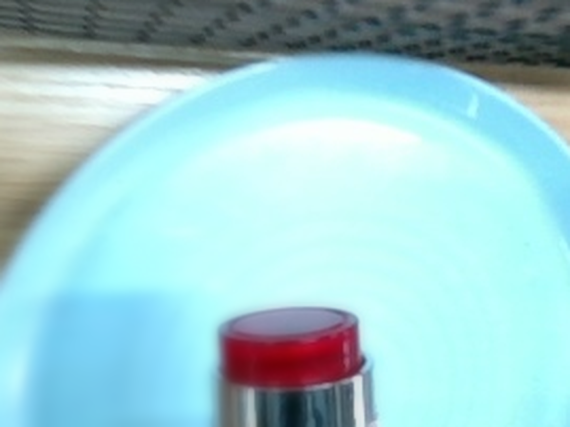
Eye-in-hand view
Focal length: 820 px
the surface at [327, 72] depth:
0.239 m.
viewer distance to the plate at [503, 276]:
0.266 m.
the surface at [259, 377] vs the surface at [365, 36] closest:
The surface at [259, 377].
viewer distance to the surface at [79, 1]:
0.191 m.
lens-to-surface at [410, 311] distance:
0.262 m.
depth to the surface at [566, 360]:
0.273 m.
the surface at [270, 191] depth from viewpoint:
0.248 m.
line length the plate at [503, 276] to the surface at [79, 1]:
0.155 m.
